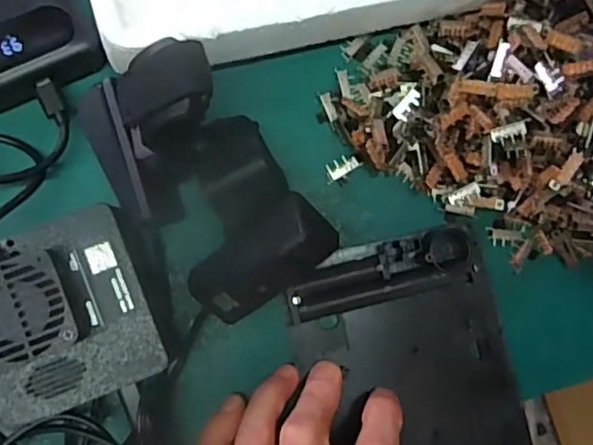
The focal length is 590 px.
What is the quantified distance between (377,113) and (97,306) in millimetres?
165

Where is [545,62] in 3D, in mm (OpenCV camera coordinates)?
(120, -77, 288)

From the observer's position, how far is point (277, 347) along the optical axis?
296mm

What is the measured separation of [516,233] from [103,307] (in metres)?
0.210

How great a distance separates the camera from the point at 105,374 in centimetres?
24.3

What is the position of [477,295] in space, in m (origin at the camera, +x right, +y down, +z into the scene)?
(0.094, 0.038, 0.310)

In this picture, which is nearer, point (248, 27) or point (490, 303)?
point (248, 27)

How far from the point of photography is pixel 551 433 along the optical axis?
3.539 ft

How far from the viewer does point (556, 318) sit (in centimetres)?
31.7

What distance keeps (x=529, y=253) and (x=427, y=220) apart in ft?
0.187

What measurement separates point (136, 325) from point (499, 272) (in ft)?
0.613

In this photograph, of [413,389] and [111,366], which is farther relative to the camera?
[413,389]

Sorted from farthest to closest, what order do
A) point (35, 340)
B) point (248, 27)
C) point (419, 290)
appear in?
point (419, 290) → point (248, 27) → point (35, 340)

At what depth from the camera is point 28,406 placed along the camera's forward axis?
24.0 cm

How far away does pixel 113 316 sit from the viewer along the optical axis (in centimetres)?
24.5

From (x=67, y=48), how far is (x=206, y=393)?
17.8 centimetres

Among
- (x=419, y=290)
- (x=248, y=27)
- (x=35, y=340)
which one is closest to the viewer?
(x=35, y=340)

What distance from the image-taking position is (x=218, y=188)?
27.5 cm

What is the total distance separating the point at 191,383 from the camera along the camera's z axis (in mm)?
291

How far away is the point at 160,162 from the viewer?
26.8cm

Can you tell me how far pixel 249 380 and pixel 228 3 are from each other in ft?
0.593

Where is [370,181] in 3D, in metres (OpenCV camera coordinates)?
(0.039, -0.021, 0.313)

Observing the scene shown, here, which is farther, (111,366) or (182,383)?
(182,383)
